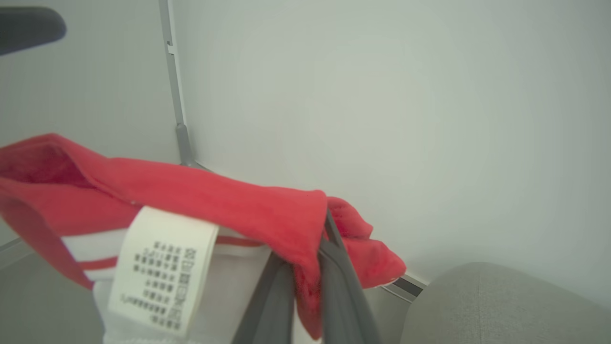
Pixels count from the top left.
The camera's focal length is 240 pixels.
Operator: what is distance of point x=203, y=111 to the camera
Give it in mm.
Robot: 670 millimeters
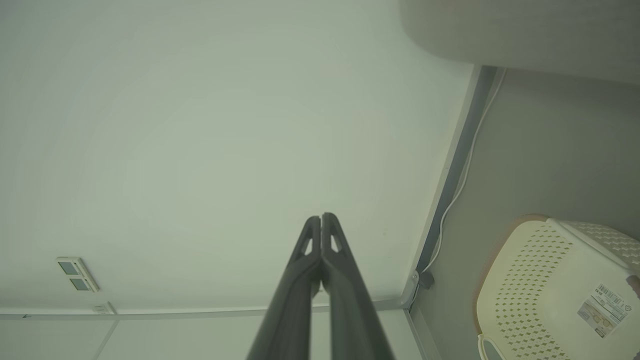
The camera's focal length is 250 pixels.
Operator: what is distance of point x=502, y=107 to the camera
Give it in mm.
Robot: 620 millimeters
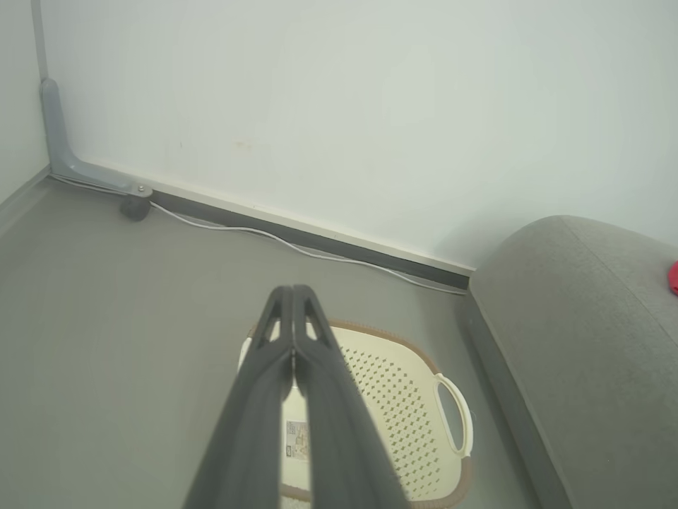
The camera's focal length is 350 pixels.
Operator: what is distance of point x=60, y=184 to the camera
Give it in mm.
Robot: 736 millimeters
